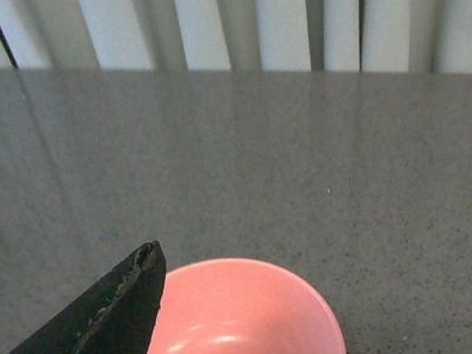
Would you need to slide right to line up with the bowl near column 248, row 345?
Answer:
no
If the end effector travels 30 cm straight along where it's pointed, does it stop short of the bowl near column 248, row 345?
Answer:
no
